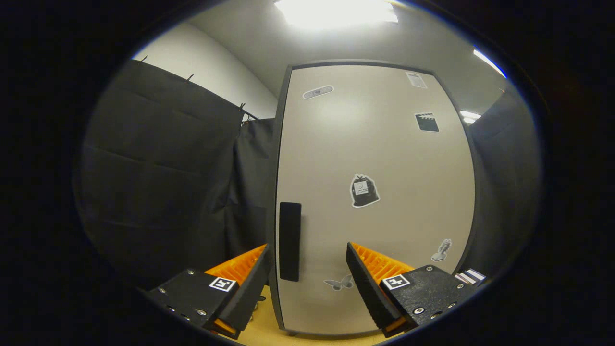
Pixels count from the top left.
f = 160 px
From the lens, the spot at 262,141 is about 1.414 m away.
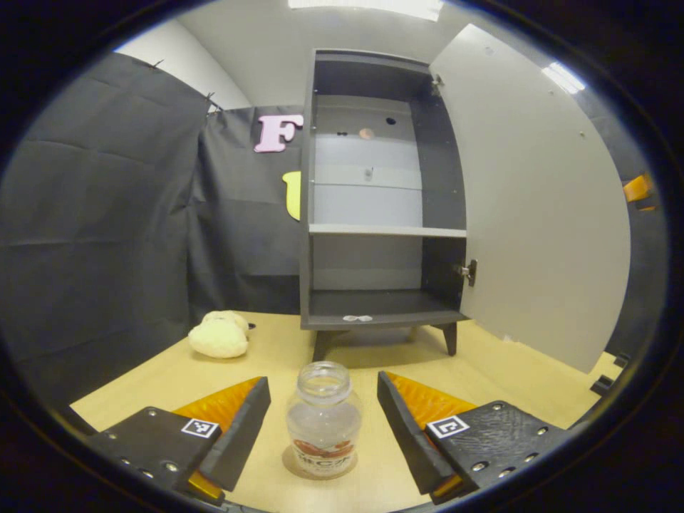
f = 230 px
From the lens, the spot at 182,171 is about 1.020 m away.
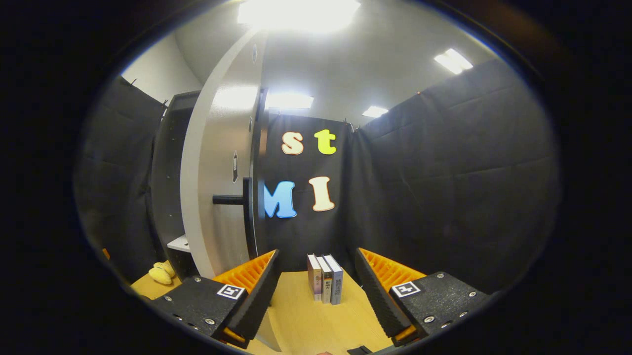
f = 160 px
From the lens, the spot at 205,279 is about 0.065 m away.
